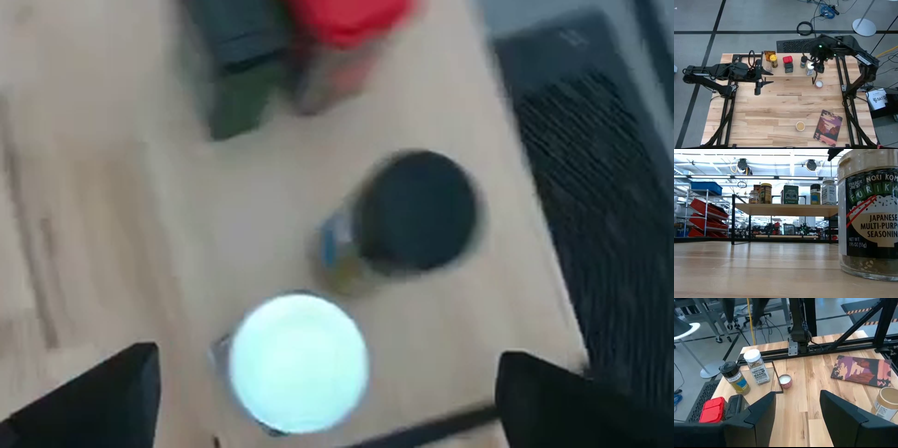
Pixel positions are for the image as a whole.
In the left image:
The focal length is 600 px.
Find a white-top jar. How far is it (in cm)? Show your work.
Pixel: (301, 364)
Opposite edges: (247, 315), (348, 415)
Span in pixels = √((348 - 247)² + (415 - 315)²) = 142 px
Actual span ≈ 4.6 cm
Distance = focal length · actual span / span in pixels = 600 · 4.6 / 142 = 19.4 cm
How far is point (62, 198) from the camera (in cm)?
44.2
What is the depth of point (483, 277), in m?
0.323
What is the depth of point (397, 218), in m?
0.207
